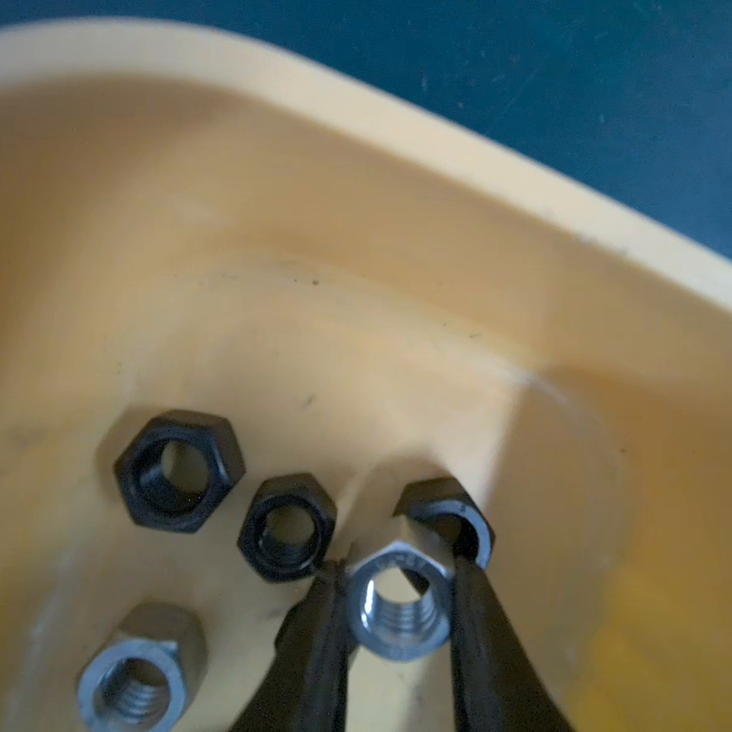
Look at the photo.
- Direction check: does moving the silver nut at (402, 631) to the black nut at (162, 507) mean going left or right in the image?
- left
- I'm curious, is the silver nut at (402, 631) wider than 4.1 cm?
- no
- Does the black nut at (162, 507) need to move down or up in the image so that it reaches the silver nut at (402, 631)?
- down
